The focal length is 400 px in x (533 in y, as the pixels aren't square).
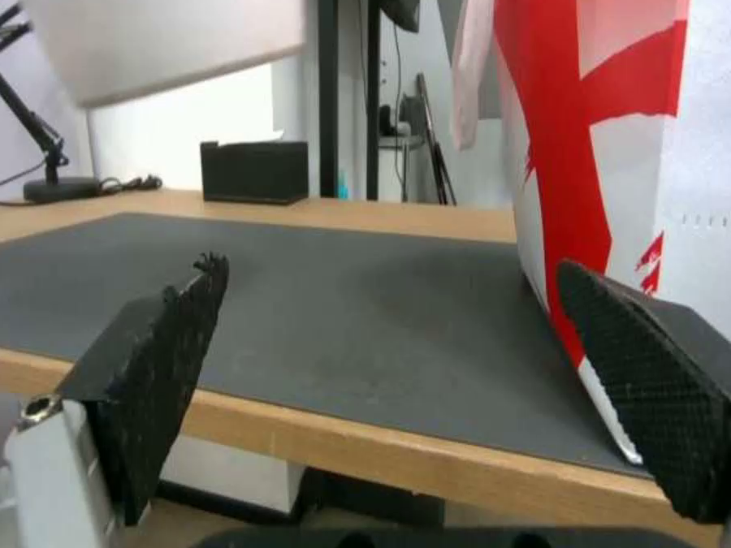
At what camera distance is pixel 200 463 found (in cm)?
119.5

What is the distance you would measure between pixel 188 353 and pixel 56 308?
380mm

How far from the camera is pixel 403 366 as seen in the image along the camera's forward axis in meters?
0.309

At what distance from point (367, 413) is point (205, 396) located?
11.4 cm

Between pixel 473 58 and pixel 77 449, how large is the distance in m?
0.286

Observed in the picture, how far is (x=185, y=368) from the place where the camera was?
0.326 ft

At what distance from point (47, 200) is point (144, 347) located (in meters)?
0.989

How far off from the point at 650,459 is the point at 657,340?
0.067 feet

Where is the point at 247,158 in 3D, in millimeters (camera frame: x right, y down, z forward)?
(-243, -179, 813)

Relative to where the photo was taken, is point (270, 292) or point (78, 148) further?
point (78, 148)

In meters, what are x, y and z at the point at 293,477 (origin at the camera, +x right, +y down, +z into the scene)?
(-0.208, 0.444, 1.154)

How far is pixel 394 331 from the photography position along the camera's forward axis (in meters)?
0.352

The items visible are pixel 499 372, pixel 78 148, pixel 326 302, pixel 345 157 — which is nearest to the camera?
pixel 499 372

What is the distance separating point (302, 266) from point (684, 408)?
0.432 meters

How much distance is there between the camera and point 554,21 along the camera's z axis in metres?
0.226

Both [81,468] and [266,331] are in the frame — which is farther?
[266,331]

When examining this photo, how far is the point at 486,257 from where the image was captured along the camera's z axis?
20.58 inches

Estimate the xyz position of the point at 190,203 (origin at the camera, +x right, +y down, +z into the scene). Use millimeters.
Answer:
(-373, -114, 842)

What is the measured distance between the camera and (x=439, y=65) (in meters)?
2.883

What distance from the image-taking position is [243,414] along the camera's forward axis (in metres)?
0.268

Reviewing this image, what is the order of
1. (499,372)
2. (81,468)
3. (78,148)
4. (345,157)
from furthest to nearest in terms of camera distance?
(345,157) > (78,148) > (499,372) > (81,468)

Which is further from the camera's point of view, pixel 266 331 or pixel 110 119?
pixel 110 119

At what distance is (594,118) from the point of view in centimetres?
21.2
